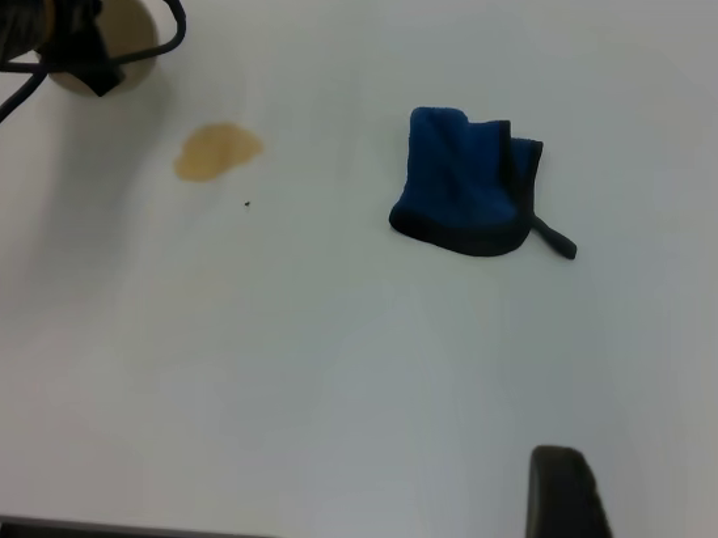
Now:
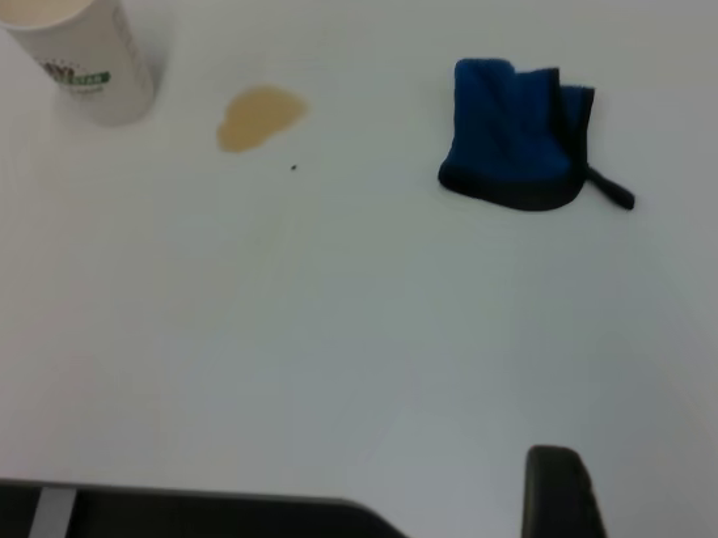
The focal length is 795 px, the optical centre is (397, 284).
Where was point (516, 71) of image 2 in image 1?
[470, 121]
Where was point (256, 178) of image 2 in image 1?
[209, 211]
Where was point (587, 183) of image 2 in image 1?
[532, 232]
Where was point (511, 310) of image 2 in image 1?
[455, 351]
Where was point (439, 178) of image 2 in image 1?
[390, 221]
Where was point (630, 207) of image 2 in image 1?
[572, 257]
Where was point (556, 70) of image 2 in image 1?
[507, 122]
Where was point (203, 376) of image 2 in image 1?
[142, 405]
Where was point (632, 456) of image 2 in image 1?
hidden
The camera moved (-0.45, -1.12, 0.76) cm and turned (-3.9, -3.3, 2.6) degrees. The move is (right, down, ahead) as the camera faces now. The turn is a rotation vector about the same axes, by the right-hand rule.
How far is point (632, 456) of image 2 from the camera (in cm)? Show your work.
Same point in image 1: hidden, so can't triangulate
Depth ≈ 46.6 cm
